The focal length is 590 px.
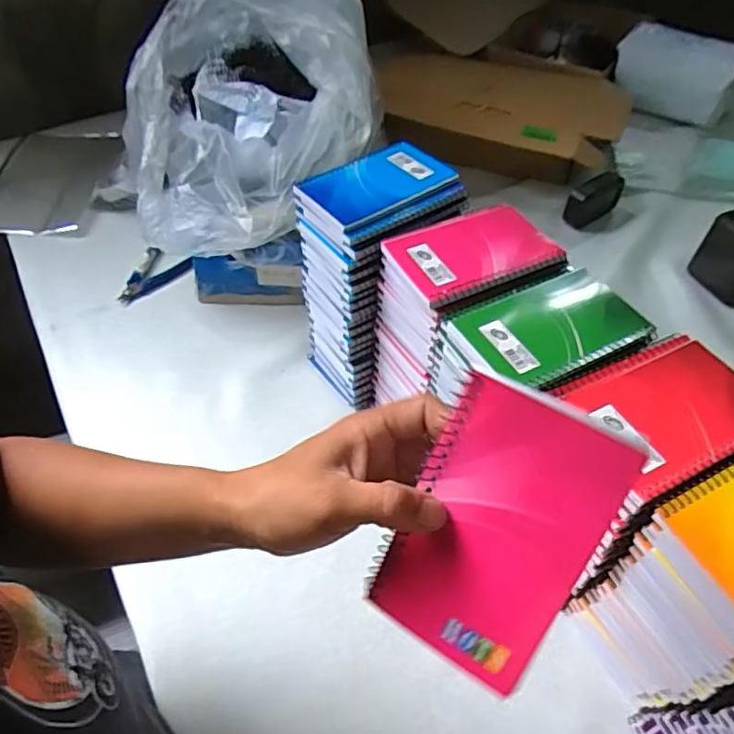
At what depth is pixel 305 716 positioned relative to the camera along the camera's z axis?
0.468m

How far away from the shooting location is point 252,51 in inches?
28.41

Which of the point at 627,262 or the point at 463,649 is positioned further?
the point at 627,262

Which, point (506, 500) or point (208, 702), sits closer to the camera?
point (506, 500)

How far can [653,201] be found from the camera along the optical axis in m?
0.901

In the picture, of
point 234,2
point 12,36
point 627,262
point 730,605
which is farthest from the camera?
point 12,36

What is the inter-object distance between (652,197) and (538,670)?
70.5 cm

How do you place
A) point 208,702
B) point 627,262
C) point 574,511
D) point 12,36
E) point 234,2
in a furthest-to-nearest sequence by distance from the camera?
point 12,36
point 627,262
point 234,2
point 208,702
point 574,511

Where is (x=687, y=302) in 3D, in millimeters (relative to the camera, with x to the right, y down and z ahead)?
(412, -81, 797)

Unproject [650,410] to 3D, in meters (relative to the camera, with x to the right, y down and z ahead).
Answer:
(0.187, 0.030, 0.404)

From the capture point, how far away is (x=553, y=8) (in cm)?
115.9

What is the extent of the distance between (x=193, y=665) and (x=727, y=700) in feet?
1.276

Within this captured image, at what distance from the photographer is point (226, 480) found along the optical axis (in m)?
0.307

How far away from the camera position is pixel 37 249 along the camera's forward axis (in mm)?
809

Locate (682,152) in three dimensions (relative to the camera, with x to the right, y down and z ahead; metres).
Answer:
(0.509, -0.347, 1.010)

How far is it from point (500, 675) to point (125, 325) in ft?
1.998

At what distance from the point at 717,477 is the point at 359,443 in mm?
237

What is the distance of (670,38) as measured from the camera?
1.000 m

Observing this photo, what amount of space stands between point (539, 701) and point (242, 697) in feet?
0.791

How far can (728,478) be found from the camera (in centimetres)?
37.6

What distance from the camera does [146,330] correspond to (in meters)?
0.716

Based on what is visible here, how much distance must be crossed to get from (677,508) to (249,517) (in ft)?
0.835

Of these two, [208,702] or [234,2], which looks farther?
[234,2]
